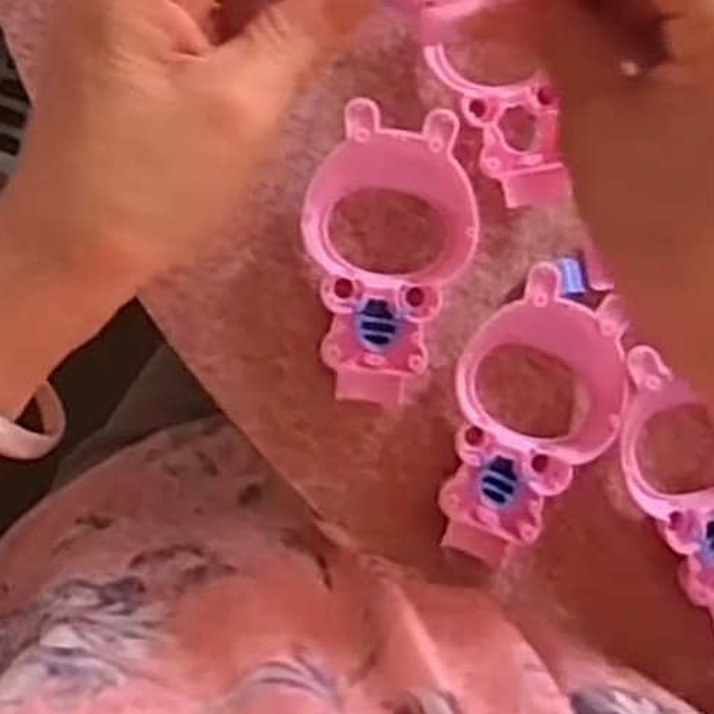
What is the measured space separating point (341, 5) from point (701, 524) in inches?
9.05

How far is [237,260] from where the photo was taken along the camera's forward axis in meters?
0.38

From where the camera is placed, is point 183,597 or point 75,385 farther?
point 75,385

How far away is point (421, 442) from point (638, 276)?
0.13 metres

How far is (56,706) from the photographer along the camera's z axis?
11.32 inches

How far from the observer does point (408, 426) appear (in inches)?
15.22

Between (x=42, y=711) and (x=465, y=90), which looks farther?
(x=465, y=90)

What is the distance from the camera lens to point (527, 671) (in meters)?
0.30

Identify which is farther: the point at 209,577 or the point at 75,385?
the point at 75,385

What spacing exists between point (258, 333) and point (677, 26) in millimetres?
194

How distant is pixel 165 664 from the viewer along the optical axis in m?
0.33

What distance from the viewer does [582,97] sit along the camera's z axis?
0.27 meters

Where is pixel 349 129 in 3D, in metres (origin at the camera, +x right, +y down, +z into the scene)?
(-0.003, -0.080, 0.355)

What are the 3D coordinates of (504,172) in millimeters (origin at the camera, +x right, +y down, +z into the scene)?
(53, -67, 364)

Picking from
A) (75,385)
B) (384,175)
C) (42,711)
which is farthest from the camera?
(75,385)

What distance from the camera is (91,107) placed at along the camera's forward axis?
242 mm

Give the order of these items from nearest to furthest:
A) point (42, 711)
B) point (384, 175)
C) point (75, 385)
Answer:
point (42, 711)
point (384, 175)
point (75, 385)

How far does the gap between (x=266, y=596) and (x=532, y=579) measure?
0.339 feet

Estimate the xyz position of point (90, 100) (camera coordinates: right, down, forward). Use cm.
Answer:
(-6.3, -6.1, 24.2)

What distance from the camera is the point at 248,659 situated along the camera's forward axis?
322mm

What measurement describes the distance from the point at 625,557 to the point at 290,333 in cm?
15.0

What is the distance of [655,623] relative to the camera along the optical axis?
1.284 feet

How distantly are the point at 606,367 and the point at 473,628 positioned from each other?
104 mm
